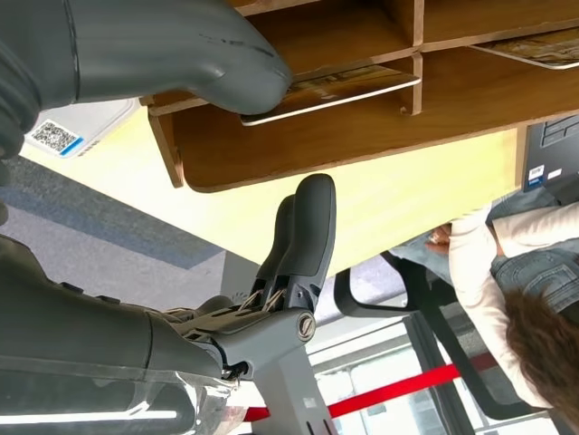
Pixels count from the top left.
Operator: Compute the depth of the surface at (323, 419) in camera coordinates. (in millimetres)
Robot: 1232 millimetres
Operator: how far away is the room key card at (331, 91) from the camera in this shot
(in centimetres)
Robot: 12.5 centimetres
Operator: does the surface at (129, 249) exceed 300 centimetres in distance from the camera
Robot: nope
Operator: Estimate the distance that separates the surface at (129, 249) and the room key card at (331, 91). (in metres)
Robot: 2.039 metres
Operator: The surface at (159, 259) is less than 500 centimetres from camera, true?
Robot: yep
